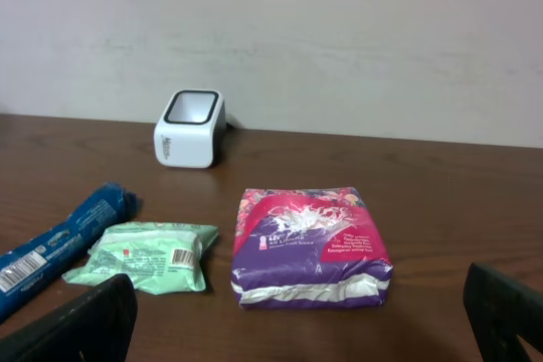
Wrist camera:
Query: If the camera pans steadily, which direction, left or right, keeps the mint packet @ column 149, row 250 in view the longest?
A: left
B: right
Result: A
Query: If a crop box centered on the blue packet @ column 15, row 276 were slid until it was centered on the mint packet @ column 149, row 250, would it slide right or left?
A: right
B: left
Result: A
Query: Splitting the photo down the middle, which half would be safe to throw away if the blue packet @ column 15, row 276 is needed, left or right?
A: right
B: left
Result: A
